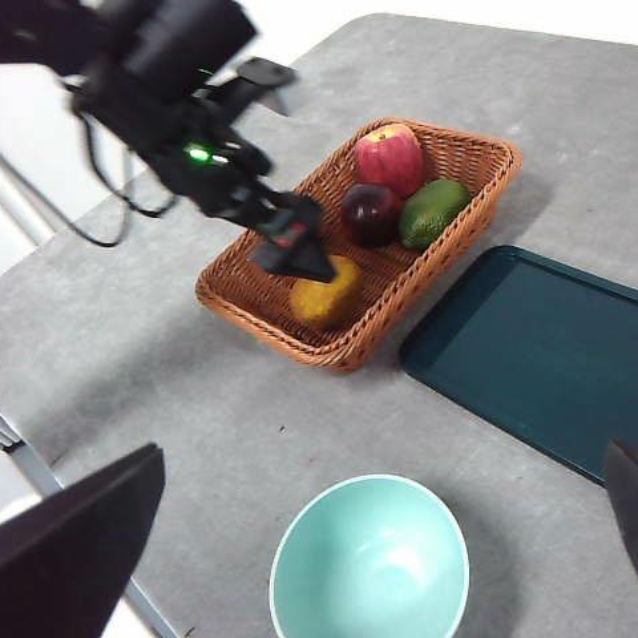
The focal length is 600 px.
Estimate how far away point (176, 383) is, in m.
0.558
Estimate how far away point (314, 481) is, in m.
0.458
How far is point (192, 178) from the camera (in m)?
0.411
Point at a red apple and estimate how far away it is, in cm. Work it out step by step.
Position in the image: (390, 158)
Edges: (355, 167), (425, 158)
Span in the image = √((425 - 355)² + (167 - 158)²) = 71 px
Real span ≈ 7.1 cm
Depth = focal length × real span / span in the image = 600 × 7.1 / 71 = 60.0 cm
